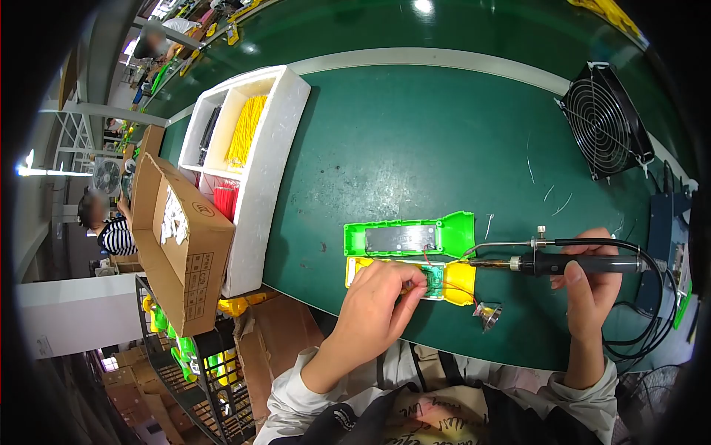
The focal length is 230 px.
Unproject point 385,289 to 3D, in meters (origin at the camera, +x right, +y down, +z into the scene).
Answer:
(0.023, 0.045, 0.199)

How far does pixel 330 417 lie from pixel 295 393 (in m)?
0.06

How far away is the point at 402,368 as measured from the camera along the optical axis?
36.6cm

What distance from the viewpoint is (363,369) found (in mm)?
416

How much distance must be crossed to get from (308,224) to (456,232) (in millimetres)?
213

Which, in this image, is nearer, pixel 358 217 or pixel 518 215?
pixel 518 215

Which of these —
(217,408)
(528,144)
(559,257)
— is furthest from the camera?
(217,408)

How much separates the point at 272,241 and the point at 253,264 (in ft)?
0.17

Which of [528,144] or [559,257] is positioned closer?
[559,257]

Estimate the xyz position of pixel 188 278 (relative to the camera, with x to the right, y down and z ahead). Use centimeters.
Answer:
(-23.2, 5.1, 23.8)

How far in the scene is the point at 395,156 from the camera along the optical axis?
11.20 inches

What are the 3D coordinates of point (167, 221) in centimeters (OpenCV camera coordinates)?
(-45.1, -4.3, 38.8)

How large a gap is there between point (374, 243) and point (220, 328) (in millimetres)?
372

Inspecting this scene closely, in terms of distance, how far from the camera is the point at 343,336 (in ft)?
0.73

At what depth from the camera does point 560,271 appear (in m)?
0.12

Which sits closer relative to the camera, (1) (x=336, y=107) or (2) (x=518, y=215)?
(2) (x=518, y=215)

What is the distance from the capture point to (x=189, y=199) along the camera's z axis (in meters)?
0.27

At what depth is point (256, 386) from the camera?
0.38 m

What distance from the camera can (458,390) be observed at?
256 mm

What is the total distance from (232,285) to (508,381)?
19.80 inches

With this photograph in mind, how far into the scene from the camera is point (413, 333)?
28.3 centimetres

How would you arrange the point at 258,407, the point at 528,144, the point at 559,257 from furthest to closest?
the point at 258,407
the point at 528,144
the point at 559,257

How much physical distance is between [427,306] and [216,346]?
40.4cm
